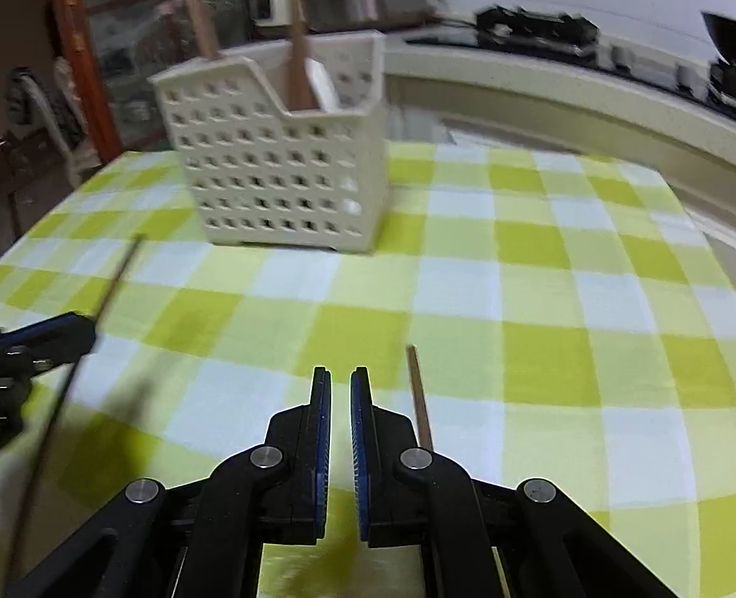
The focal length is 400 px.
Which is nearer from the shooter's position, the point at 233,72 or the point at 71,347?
the point at 71,347

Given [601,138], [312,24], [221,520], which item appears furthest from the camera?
[312,24]

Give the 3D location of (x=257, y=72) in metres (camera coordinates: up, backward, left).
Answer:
(0.134, -0.200, 0.064)

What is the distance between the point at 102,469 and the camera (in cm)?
16.7

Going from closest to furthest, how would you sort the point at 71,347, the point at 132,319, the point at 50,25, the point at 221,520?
the point at 221,520 → the point at 71,347 → the point at 132,319 → the point at 50,25

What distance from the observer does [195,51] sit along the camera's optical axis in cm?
108.8

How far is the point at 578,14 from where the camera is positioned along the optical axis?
2.278 ft

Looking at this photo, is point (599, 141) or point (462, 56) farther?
point (462, 56)

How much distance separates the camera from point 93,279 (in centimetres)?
29.6

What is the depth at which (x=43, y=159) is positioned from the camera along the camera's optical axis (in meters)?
3.312

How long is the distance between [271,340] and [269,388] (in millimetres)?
36

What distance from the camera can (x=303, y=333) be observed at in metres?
0.237

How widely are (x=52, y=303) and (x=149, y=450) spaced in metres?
0.209

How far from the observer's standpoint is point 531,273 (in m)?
0.262

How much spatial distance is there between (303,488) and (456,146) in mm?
435

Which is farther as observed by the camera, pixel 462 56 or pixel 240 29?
pixel 240 29

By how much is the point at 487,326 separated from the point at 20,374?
23.7 centimetres

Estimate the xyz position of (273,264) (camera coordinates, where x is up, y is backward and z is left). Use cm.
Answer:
(2.5, -28.9, 7.0)

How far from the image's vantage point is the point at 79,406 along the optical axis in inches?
7.75

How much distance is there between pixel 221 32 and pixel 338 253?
1.360m

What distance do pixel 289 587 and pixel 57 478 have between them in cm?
15.0

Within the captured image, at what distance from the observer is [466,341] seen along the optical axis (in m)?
0.224

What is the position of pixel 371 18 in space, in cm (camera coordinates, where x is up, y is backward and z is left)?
(62.9, -73.1, -1.9)
